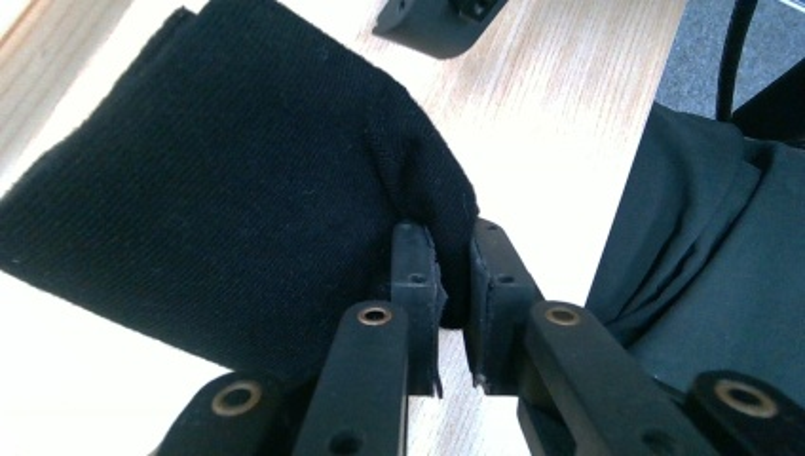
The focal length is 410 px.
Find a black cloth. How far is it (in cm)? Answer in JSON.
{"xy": [217, 179], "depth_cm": 7.3}
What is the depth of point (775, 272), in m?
0.196
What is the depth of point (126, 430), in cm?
11.4
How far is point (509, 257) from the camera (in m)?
0.082
